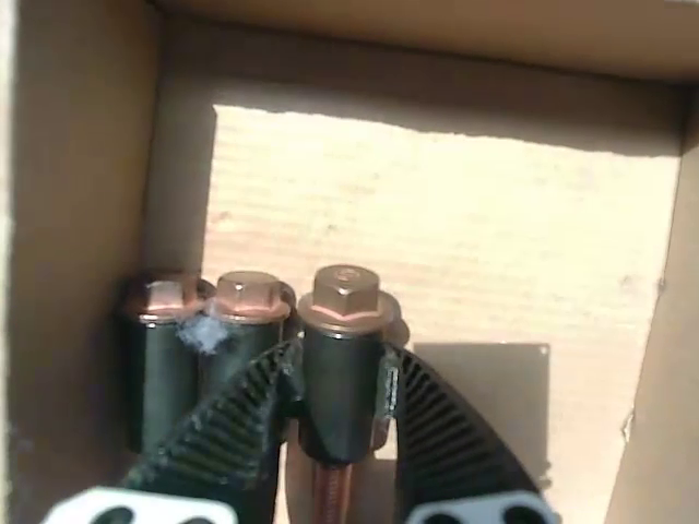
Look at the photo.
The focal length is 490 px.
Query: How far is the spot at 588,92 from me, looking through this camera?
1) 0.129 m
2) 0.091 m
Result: 1
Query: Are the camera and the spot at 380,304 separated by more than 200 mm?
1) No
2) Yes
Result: 1
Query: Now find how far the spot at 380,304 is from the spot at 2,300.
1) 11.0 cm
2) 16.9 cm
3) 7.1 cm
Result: 3
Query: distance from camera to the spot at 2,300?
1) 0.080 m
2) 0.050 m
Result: 1
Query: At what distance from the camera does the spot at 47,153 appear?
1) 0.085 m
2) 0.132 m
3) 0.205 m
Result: 1
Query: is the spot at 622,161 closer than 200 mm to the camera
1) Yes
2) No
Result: 1
